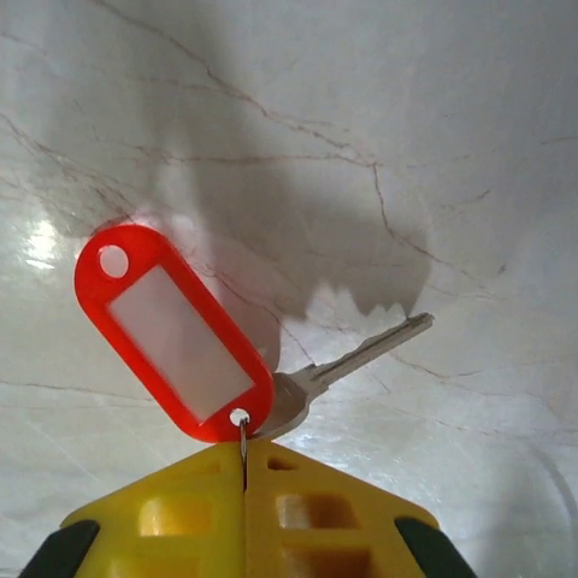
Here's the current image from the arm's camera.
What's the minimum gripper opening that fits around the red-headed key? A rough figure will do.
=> 2 cm
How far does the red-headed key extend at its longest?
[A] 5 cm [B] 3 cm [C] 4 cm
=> A
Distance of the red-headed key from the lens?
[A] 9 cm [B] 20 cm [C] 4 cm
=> A
